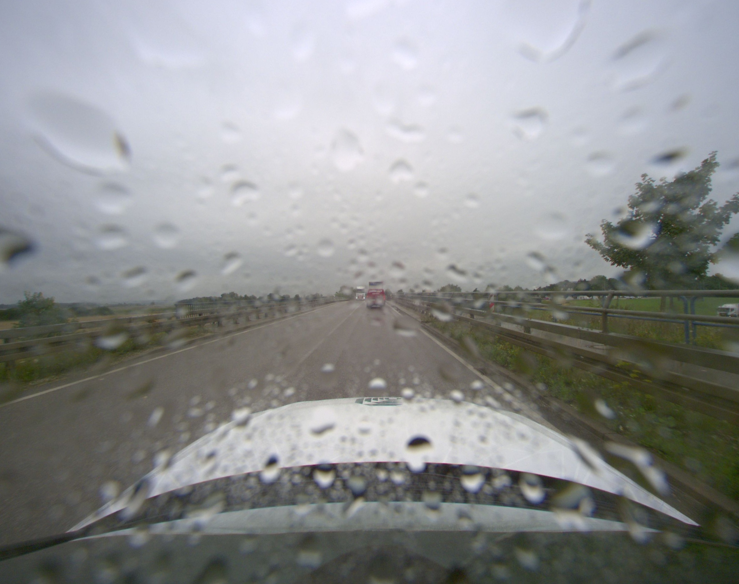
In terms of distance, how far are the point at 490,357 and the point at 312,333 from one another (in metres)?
8.37

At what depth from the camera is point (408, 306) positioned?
2638 cm

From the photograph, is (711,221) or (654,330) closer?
(654,330)

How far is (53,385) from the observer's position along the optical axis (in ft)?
16.6

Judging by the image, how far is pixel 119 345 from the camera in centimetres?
754

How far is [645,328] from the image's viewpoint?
23.8 feet

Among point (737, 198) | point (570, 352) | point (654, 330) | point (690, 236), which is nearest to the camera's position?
point (570, 352)

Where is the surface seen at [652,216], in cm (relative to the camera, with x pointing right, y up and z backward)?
(1112, 292, -1085)

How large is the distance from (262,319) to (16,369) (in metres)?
10.7

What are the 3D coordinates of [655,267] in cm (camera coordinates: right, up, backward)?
(1088, 90, -1054)

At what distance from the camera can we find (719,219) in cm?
982

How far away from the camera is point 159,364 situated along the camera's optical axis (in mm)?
6269

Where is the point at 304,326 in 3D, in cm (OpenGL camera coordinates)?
(-300, -156, -1295)

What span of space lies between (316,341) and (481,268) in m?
9.42

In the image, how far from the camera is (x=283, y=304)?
2369 cm

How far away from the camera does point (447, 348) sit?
24.2ft

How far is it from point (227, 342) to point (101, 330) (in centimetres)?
288

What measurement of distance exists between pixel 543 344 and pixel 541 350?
13 centimetres

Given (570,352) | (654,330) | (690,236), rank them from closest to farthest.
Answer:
1. (570,352)
2. (654,330)
3. (690,236)

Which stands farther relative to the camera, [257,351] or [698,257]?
[698,257]

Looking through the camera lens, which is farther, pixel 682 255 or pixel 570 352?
pixel 682 255

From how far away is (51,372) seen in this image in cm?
559

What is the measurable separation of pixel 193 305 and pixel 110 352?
5.33m
